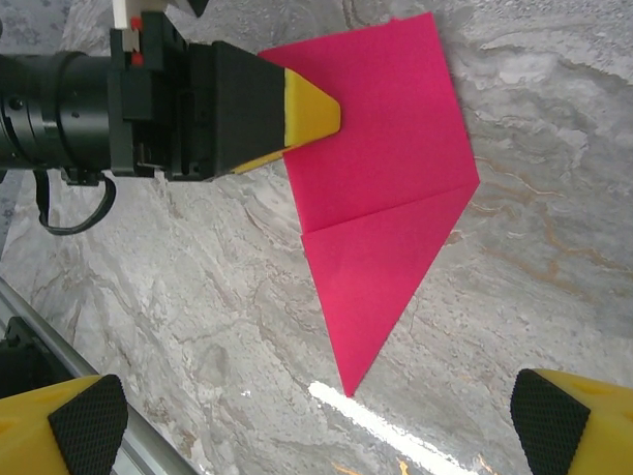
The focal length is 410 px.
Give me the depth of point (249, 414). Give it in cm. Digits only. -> 26.1
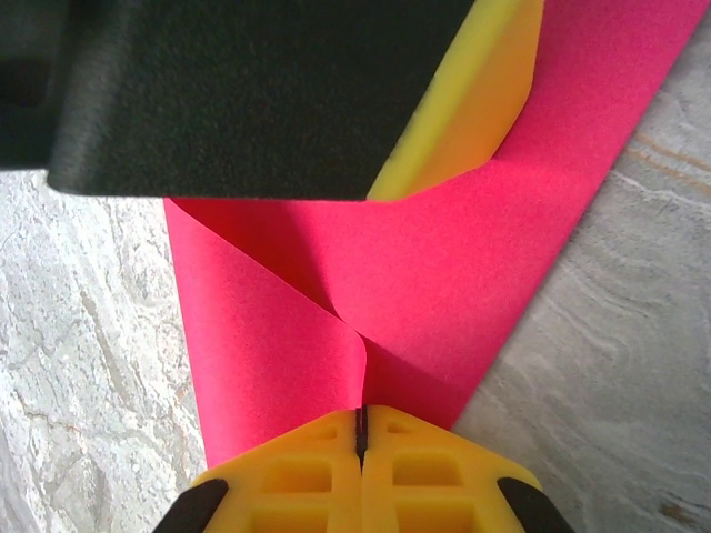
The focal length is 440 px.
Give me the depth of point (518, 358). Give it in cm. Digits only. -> 8.3
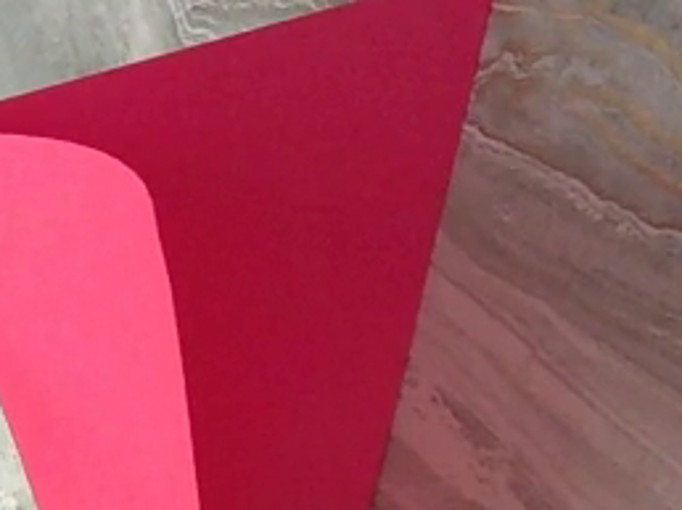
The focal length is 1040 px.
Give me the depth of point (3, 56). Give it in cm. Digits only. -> 28.0
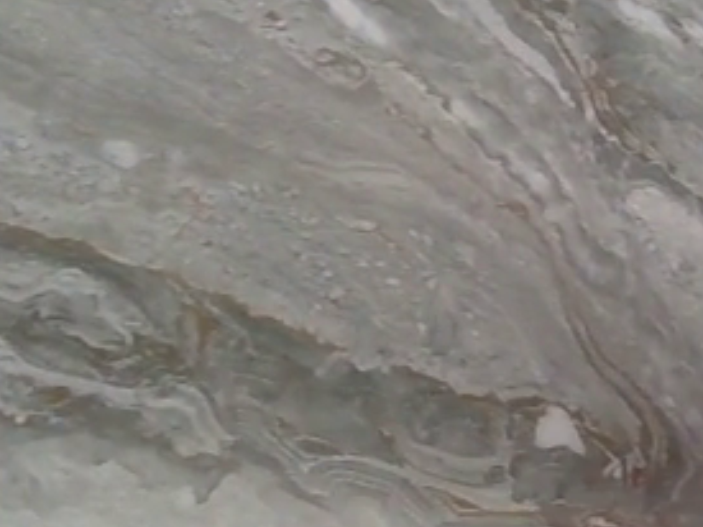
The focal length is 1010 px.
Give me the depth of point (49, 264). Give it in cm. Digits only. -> 32.2
